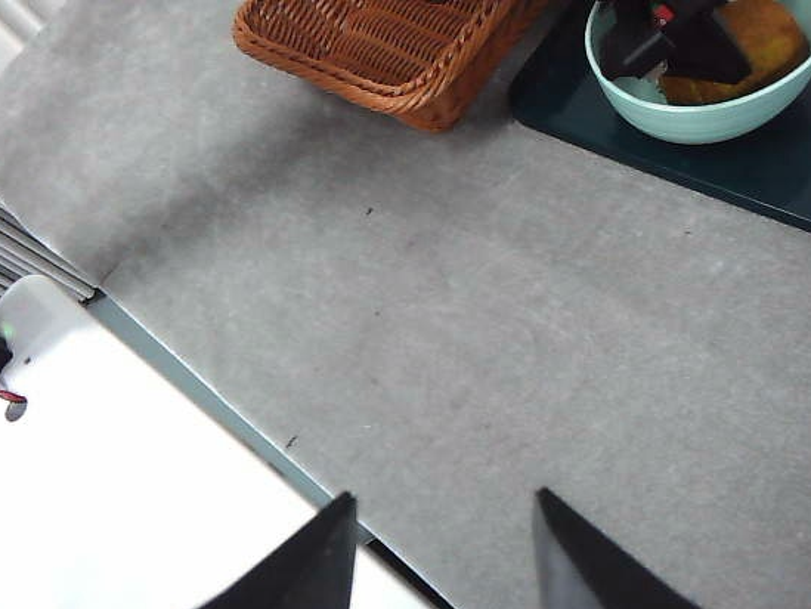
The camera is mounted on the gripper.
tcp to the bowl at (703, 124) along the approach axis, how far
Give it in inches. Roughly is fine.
Roughly 9 inches ahead of the tips.
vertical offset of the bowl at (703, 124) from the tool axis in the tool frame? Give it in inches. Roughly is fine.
The up/down move of the end effector in its own frame that lines it up with the bowl at (703, 124) is 2 inches up.
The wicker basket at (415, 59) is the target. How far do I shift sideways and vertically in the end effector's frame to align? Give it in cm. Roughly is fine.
Move the gripper 2 centimeters to the left and 9 centimeters up.
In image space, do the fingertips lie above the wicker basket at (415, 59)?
No.
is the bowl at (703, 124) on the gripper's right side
Yes
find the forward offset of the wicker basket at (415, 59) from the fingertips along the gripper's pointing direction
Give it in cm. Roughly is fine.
Around 40 centimeters to go.
